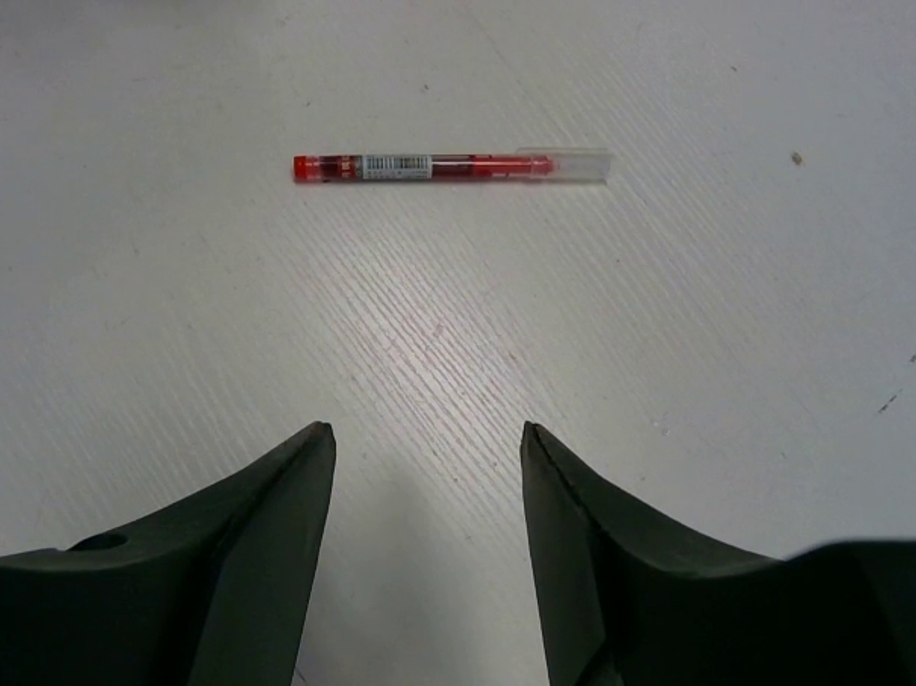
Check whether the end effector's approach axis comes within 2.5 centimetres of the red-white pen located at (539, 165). no
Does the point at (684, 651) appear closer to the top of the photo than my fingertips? no
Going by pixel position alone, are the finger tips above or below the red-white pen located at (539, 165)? below
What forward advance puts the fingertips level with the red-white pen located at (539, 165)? around 6.2 inches
